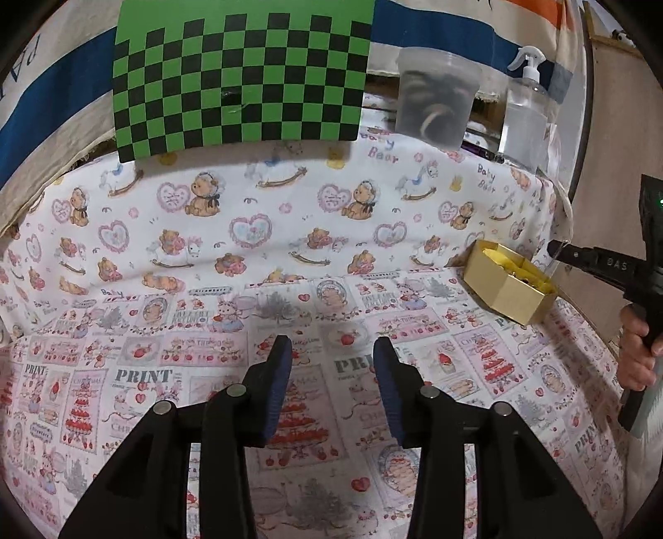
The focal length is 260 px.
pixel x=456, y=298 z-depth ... 9.9 in
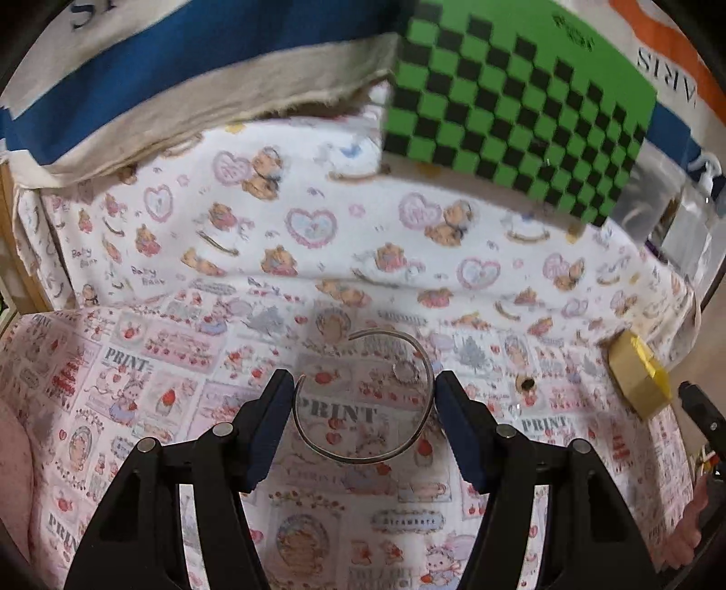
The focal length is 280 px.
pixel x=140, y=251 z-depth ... 7.7 in
